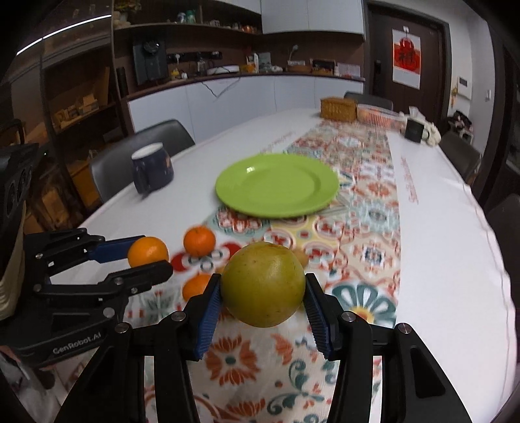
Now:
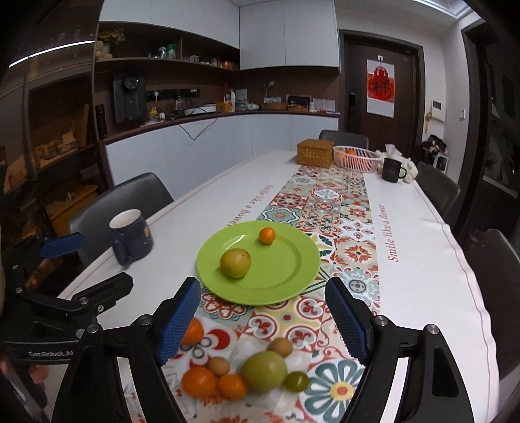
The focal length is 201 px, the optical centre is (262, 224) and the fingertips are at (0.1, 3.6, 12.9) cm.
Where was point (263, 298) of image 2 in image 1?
[280, 212]
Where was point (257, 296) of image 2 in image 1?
[273, 210]
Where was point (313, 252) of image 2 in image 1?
[333, 179]
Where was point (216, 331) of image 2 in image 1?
[229, 244]
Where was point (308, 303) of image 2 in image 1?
[326, 224]
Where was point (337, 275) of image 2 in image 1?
[357, 203]
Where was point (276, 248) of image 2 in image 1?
[295, 174]
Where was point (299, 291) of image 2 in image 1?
[317, 207]
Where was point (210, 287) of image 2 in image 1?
[226, 201]
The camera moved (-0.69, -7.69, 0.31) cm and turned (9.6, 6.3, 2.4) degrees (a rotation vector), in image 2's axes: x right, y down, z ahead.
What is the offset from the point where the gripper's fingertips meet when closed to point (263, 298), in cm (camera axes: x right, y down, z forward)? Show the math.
In image 1: (280, 212)
Lens distortion: too large to triangulate
Depth by eye: about 27.5 cm
Right of the camera: about 0.1 cm
Down from the camera: about 10.6 cm
From the fingertips = (right, down, depth) - fingertips = (0.1, 10.6, 27.5) - (0.1, 3.6, 12.9) = (0.0, 7.0, 14.6) cm
Between the fingers? no
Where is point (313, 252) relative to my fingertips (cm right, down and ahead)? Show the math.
In image 1: (333, 179)
Lens distortion: too large to triangulate
Depth by eye: about 35.6 cm
Right of the camera: about 9.2 cm
Down from the camera: about 5.1 cm
From the fingertips = (right, down, depth) - fingertips = (9.2, 5.1, 35.6) - (0.1, 3.6, 12.9) = (9.1, 1.5, 22.7) cm
Between the fingers? no
